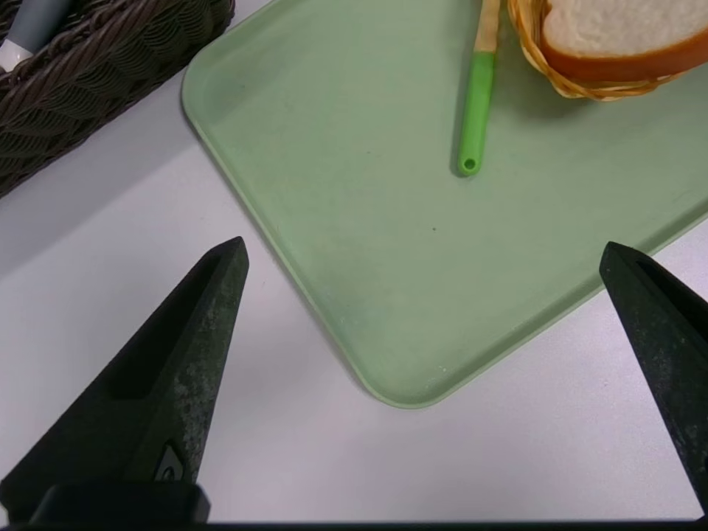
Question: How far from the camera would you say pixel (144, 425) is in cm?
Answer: roughly 7cm

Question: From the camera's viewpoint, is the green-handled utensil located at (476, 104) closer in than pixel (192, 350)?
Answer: no

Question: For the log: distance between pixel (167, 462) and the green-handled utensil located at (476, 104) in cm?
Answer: roughly 27cm

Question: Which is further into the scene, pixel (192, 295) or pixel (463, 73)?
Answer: pixel (463, 73)

